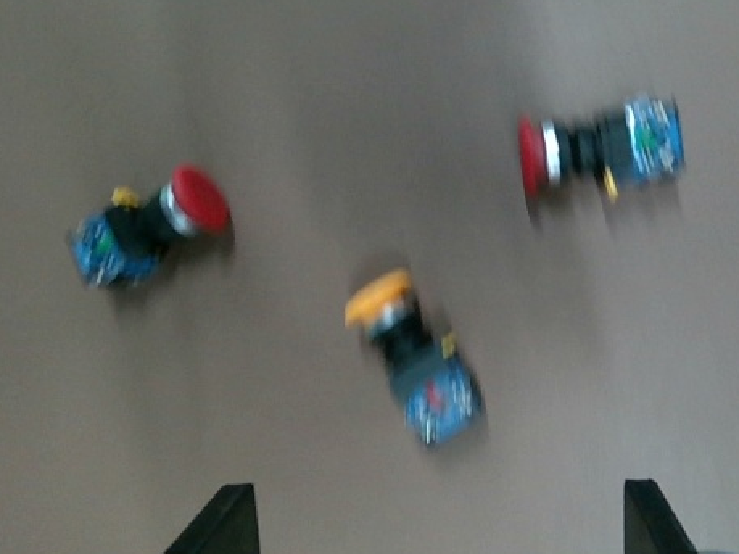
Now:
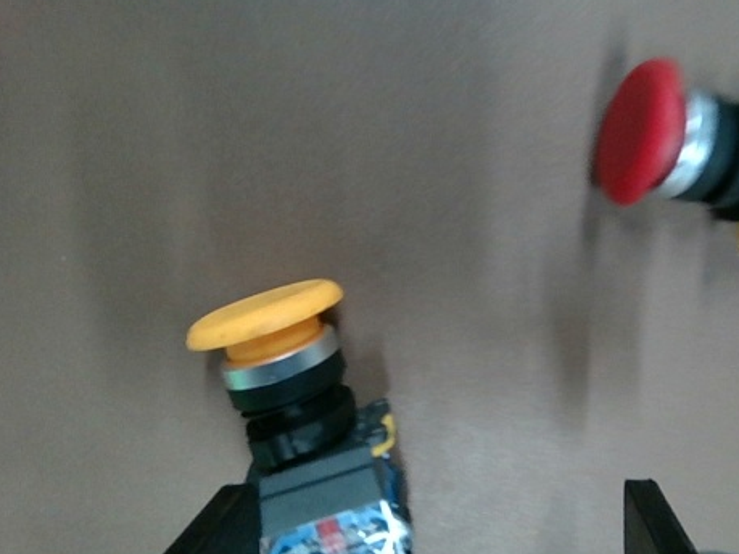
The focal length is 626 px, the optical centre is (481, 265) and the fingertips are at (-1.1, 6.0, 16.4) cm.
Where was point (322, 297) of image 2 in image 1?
[399, 278]
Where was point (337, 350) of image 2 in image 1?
[414, 303]
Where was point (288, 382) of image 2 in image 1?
[395, 325]
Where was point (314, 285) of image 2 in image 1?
[394, 271]
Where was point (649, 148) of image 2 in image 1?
[530, 166]
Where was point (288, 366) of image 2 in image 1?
[391, 313]
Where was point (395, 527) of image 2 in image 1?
[464, 390]
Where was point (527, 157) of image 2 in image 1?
[489, 189]
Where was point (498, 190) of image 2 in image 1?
[480, 210]
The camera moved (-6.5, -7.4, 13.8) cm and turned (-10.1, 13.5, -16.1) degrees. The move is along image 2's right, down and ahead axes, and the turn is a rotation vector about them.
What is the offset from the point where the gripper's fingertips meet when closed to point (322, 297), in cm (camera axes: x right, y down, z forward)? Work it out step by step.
Match in image 1: (399, 278)
Lens distortion: small
With the camera's turn undone = (399, 278) rotated by (10.1, -13.5, 16.1) degrees = (256, 118)
Disparity in y = 118 - 297 = -179 px
Pixels from centre = 118 - 265 = -147 px
Depth = (focal length * move down - pixels from centre * move ahead) / disparity = (626 * (-7.4) - (-147) * 13.8) / (-179) = (-4632.4 - (-2028.6)) / (-179) = -2603.8 / (-179) = 14.5 cm
Right of the camera = (x - centre x) * depth / focal length = (322 - 481) * 14.5 / 626 = -3.7 cm
Down from the camera = (y - centre y) * depth / focal length = (297 - 265) * 14.5 / 626 = 0.7 cm
Offset = (right, down, depth) - fingertips = (-3.7, 0.7, 14.5) - (-1.1, 6.0, 16.4) = (-2.6, -5.3, -1.9) cm
Is that point where the fingertips would close? no
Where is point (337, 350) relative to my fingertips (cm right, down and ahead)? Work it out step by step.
Match in image 1: (414, 303)
Lens distortion: small
With the camera's turn undone = (414, 303) rotated by (10.1, -13.5, 16.1) degrees = (266, 149)
Disparity in y = 149 - 350 = -201 px
Pixels from centre = 149 - 265 = -116 px
Depth = (focal length * move down - pixels from centre * move ahead) / disparity = (626 * (-7.4) - (-116) * 13.8) / (-201) = (-4632.4 - (-1600.8)) / (-201) = -3031.6 / (-201) = 15.1 cm
Right of the camera = (x - centre x) * depth / focal length = (337 - 481) * 15.1 / 626 = -3.5 cm
Down from the camera = (y - centre y) * depth / focal length = (350 - 265) * 15.1 / 626 = 2.1 cm
Offset = (right, down, depth) - fingertips = (-3.5, 2.1, 15.1) - (-1.1, 6.0, 16.4) = (-2.4, -3.9, -1.3) cm
Is that point where the fingertips would close? no
